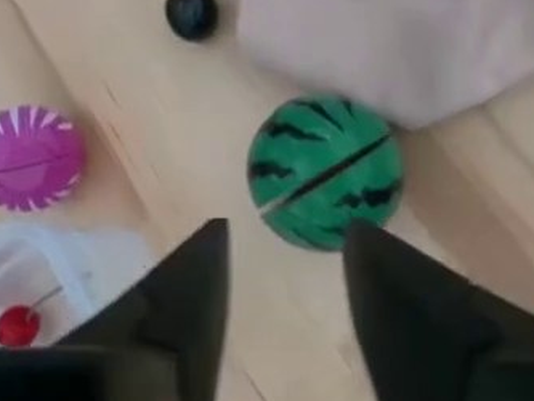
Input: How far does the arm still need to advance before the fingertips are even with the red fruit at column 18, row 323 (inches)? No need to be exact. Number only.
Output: 6
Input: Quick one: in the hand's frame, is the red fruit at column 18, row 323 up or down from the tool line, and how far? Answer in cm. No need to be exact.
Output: down 14
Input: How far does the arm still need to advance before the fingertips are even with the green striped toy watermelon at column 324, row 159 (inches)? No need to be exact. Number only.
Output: 3
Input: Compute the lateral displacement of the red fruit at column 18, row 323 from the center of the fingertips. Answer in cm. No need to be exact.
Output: left 14
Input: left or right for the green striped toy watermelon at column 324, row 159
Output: right
